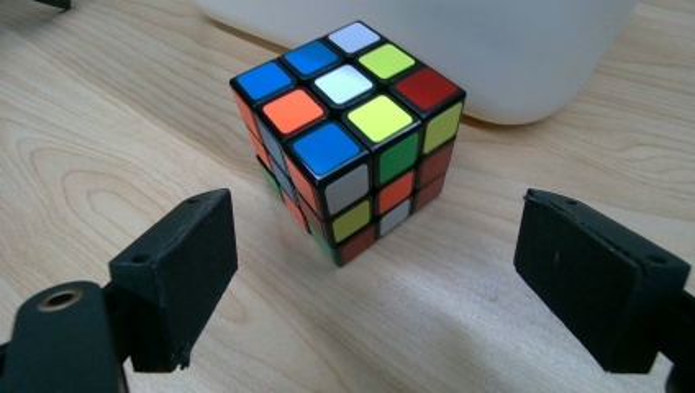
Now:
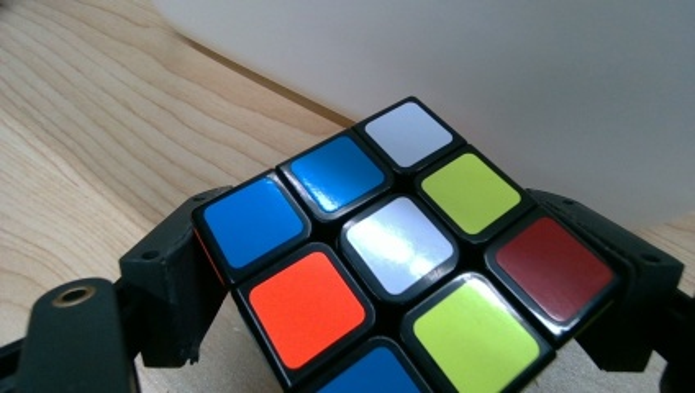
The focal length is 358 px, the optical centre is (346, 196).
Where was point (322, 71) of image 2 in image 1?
[311, 26]
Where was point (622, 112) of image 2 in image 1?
[485, 18]
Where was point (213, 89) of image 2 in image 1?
[235, 55]
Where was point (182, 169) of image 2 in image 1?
[214, 107]
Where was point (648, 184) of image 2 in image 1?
[518, 70]
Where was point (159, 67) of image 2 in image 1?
[194, 43]
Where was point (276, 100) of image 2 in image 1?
hidden
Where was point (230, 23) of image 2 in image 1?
[246, 0]
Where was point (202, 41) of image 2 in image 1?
[225, 19]
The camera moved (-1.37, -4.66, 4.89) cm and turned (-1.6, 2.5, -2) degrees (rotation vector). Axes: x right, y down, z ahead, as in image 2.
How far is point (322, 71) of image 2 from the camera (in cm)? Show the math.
Match in image 1: (311, 26)
Lens distortion: small
Without the rotation = (311, 26) rotated by (1.6, -2.5, 2) degrees = (301, 11)
Parallax in y = 11 − 71 = -60 px
Pixels from centre = 11 − 196 = -185 px
Depth = (focal length × move down − pixels from centre × move ahead) ÷ parallax = (358 × (-4.66) − (-185) × 4.89) ÷ (-60) = (-1668.28 − (-904.65)) ÷ (-60) = -763.63 ÷ (-60) = 12.7 cm
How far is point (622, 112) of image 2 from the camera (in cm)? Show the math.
Match in image 1: (485, 18)
Lens distortion: small
Without the rotation = (485, 18) rotated by (1.6, -2.5, 2) degrees = (475, 13)
Parallax in x = 475 − 622 = -147 px
Pixels from centre = 475 − 346 = 129 px
Depth = (focal length × move right − pixels from centre × move ahead) ÷ parallax = (358 × (-1.37) − 129 × 4.89) ÷ (-147) = (-490.46 − 630.81) ÷ (-147) = -1121.27 ÷ (-147) = 7.6 cm
